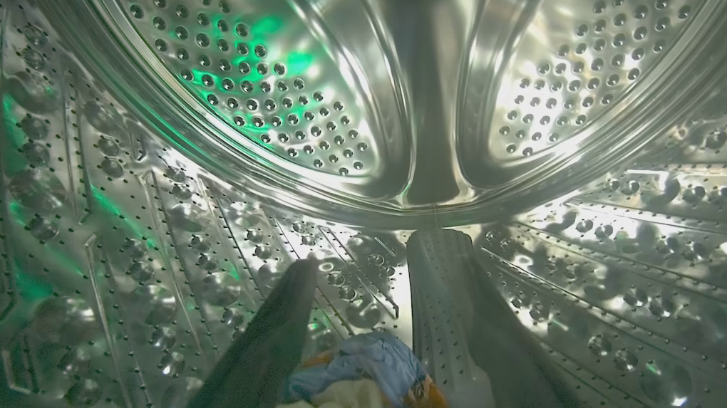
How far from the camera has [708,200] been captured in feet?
0.634

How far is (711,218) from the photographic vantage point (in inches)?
7.50

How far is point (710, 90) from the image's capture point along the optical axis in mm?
213

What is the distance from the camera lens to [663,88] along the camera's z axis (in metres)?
0.230

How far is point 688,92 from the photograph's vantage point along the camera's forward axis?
22.2 cm

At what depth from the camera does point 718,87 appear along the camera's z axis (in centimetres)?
20.9

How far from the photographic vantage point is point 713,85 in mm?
212

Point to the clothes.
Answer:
[358,373]

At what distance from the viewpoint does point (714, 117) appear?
210 mm
